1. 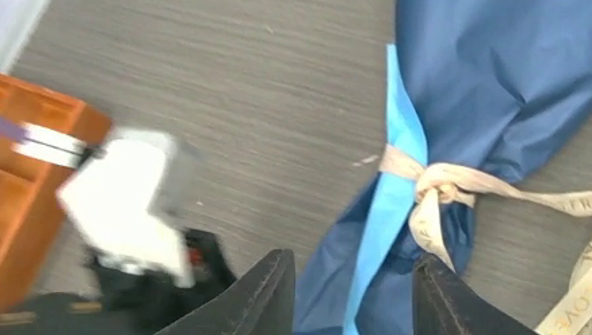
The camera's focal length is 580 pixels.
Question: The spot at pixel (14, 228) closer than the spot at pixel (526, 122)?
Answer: no

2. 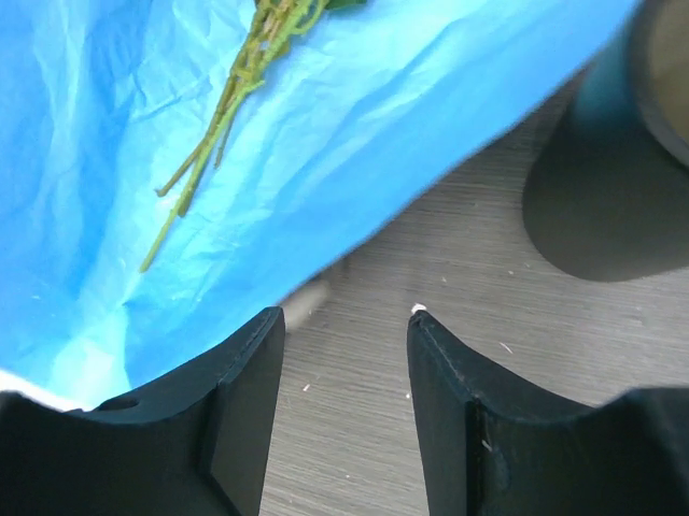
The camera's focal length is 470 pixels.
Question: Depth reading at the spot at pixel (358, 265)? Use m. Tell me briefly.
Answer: The camera is 0.346 m from the spot at pixel (358, 265).

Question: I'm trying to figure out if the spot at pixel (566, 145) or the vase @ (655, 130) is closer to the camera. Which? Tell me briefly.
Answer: The vase @ (655, 130) is in front.

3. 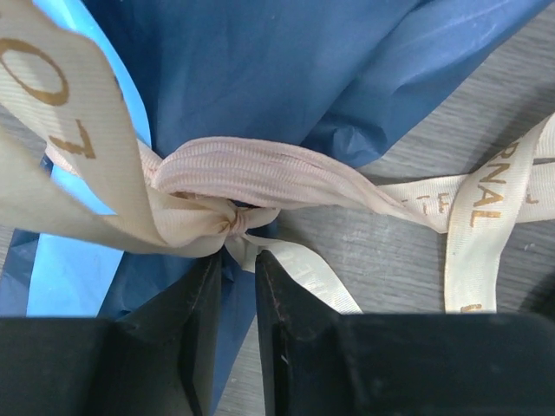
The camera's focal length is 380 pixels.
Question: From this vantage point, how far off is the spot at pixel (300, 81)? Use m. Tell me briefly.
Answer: Roughly 0.149 m.

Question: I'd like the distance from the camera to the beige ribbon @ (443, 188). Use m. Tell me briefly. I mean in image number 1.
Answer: I'd estimate 0.416 m.

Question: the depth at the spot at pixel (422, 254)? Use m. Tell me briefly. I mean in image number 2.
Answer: 0.331 m or so.

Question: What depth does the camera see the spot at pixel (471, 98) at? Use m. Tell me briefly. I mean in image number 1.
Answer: Its depth is about 0.427 m.

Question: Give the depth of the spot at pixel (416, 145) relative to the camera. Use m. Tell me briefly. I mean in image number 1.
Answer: 0.433 m.

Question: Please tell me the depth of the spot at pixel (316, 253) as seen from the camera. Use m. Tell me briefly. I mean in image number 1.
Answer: 0.493 m or so.

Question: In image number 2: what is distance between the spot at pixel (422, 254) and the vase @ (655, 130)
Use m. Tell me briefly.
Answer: About 0.230 m, straight-line.

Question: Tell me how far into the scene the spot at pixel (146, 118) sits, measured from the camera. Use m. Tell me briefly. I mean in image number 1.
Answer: 0.604 m or so.

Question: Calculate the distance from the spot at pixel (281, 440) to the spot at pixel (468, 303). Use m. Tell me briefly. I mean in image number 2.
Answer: It comes to 0.179 m.

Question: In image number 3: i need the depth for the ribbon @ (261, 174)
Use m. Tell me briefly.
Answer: It's about 0.137 m away.

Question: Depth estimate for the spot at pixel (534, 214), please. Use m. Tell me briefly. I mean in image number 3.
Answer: Estimated at 0.170 m.

